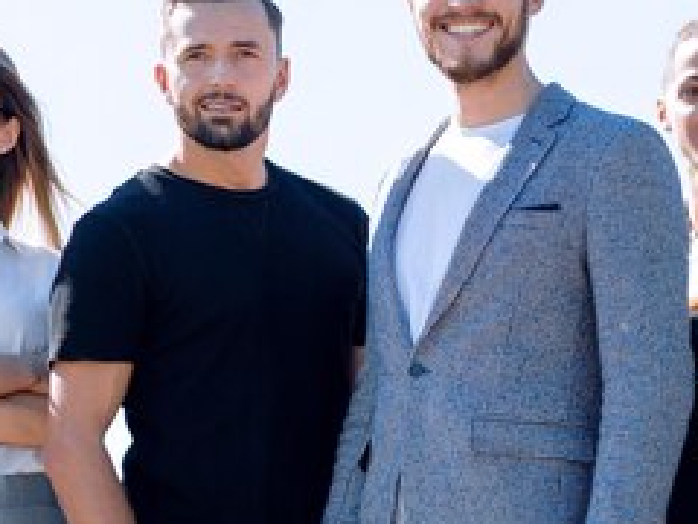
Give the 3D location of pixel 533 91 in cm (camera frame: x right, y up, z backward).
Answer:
(38, 35, -512)

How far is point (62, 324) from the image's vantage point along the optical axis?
5.49m

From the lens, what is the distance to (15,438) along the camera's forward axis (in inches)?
232

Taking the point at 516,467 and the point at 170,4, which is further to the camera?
the point at 170,4

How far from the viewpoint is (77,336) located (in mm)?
5466

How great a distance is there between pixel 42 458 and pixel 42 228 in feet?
2.56

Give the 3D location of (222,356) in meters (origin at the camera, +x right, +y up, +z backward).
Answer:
(-0.28, -0.21, -5.52)

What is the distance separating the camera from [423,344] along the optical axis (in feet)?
16.2

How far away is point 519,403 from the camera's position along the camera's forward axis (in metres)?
4.83

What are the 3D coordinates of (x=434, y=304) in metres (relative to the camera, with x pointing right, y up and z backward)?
(0.17, -0.08, -4.93)

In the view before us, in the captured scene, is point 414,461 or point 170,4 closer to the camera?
point 414,461

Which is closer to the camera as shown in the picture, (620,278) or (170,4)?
(620,278)

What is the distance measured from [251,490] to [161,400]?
28 centimetres

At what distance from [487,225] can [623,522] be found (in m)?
0.65

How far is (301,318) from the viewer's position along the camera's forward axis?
559 cm

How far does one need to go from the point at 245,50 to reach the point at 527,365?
49.2 inches

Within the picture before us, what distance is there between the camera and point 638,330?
15.6 feet

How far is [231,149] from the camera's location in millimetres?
5707

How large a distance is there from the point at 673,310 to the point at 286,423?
109cm

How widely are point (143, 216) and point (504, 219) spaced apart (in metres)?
1.02

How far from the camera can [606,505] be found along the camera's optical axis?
467cm
